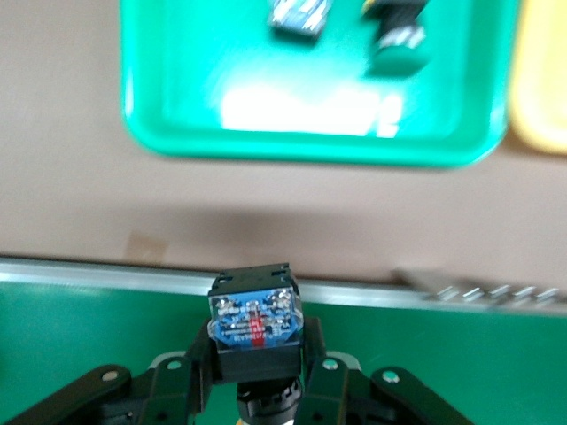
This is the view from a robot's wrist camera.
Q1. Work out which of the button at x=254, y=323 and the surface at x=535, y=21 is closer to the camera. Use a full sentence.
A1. Between the button at x=254, y=323 and the surface at x=535, y=21, the one closer to the camera is the button at x=254, y=323.

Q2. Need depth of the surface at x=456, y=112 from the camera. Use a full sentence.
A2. The picture puts the surface at x=456, y=112 at a depth of 9.7 inches.

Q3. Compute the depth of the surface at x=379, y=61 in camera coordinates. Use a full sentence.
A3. In camera coordinates, the surface at x=379, y=61 has a depth of 8.8 inches.

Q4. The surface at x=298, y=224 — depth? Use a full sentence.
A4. The surface at x=298, y=224 is at a depth of 10.1 inches.

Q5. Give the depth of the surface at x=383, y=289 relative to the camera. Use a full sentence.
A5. The scene depth at the surface at x=383, y=289 is 8.0 inches.

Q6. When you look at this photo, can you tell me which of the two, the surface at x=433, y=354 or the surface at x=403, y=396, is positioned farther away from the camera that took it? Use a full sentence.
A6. In terms of distance to the camera, between the surface at x=433, y=354 and the surface at x=403, y=396 the larger belongs to the surface at x=433, y=354.

